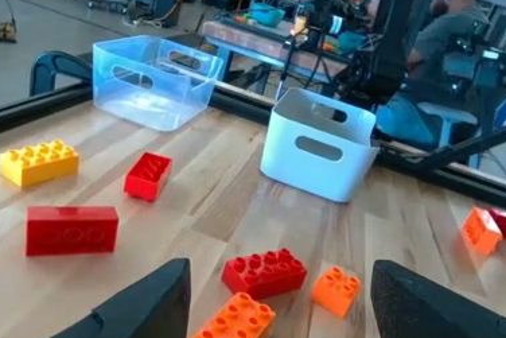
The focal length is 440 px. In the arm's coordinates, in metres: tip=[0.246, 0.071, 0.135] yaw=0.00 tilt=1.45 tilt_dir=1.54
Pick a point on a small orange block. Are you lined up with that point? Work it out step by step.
Small orange block: pixel (334, 287)
Going straight down, the gripper lands: below the picture
Offset right in the picture ≈ 0.096 m
Offset up in the picture ≈ 0.195 m
Picture right, in the arm's axes = (cos(yaw), sin(yaw)) = (cos(0.00), sin(0.00)) = (1.000, 0.000)
Picture up, in the arm's axes = (-sin(yaw), cos(yaw)) = (0.000, 1.000)
Move = offset right * picture right + offset up * picture up = 0.096 * (1.000, 0.000) + 0.195 * (0.000, 1.000) = (0.096, 0.195) m
Target = tip + move = (0.246, 0.071) + (0.096, 0.195) = (0.342, 0.266) m
Distance to move = sqrt(0.096^2 + 0.195^2) = 0.217 m
Lined up (within 0.02 m)? 0.217 >= 0.02, so no
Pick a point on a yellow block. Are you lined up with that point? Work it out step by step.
Yellow block: pixel (39, 162)
Going straight down, the gripper lands: below the picture
Offset right in the picture ≈ -0.175 m
Offset up in the picture ≈ 0.280 m
Picture right, in the arm's axes = (cos(yaw), sin(yaw)) = (cos(0.00), sin(0.00)) = (1.000, 0.000)
Picture up, in the arm's axes = (-sin(yaw), cos(yaw)) = (0.000, 1.000)
Move = offset right * picture right + offset up * picture up = -0.175 * (1.000, 0.000) + 0.280 * (0.000, 1.000) = (-0.175, 0.280) m
Target = tip + move = (0.246, 0.071) + (-0.175, 0.280) = (0.071, 0.351) m
Distance to move = sqrt((-0.175)^2 + 0.280^2) = 0.330 m
Lined up (within 0.02 m)? 0.330 >= 0.02, so no
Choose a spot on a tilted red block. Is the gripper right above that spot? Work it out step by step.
Tilted red block: pixel (147, 174)
Going straight down, the gripper lands: below the picture
Offset right in the picture ≈ -0.081 m
Offset up in the picture ≈ 0.305 m
Picture right, in the arm's axes = (cos(yaw), sin(yaw)) = (cos(0.00), sin(0.00)) = (1.000, 0.000)
Picture up, in the arm's axes = (-sin(yaw), cos(yaw)) = (0.000, 1.000)
Move = offset right * picture right + offset up * picture up = -0.081 * (1.000, 0.000) + 0.305 * (0.000, 1.000) = (-0.081, 0.305) m
Target = tip + move = (0.246, 0.071) + (-0.081, 0.305) = (0.165, 0.376) m
Distance to move = sqrt((-0.081)^2 + 0.305^2) = 0.316 m
Lined up (within 0.02 m)? 0.316 >= 0.02, so no
